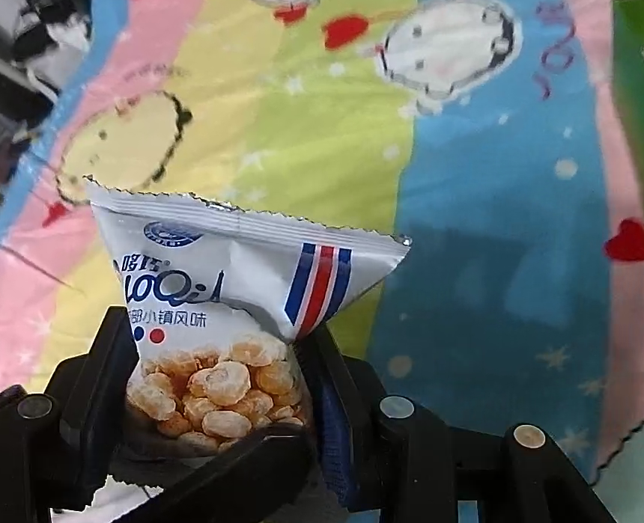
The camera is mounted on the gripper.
How far back from the lens is the spot at pixel 325,345, in centimeters? Answer: 10.3 centimeters
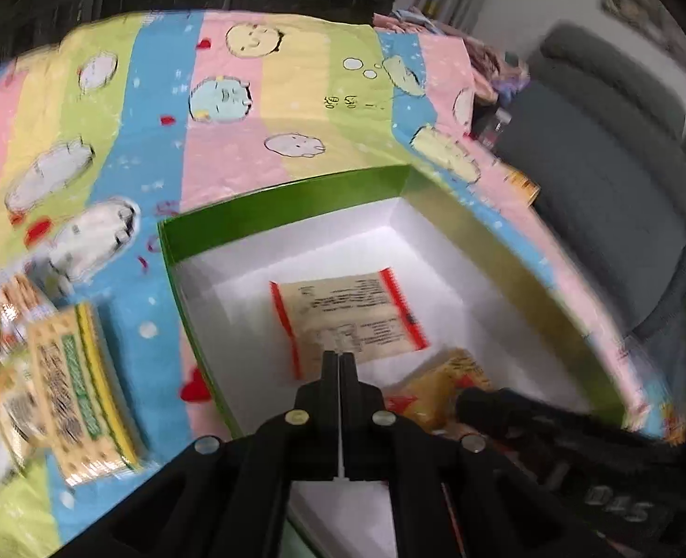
How far back from the lens is the spot at pixel 381,130, in centimeters? Answer: 47.6 centimeters
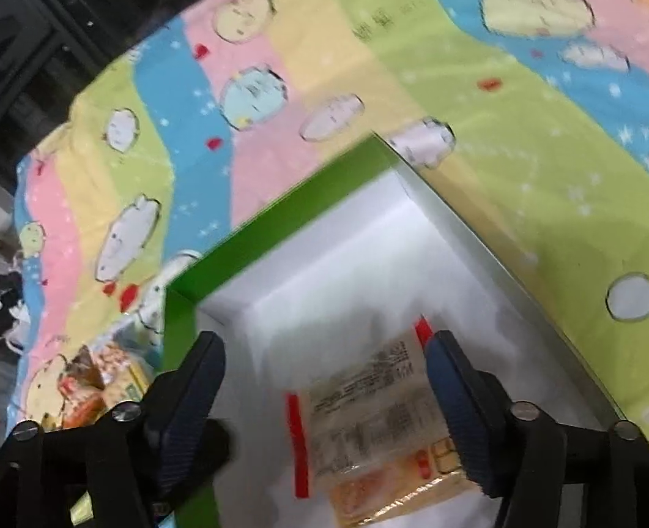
How far back from the lens is the spot at pixel 165,391, in centimeters? Answer: 8.4 centimeters
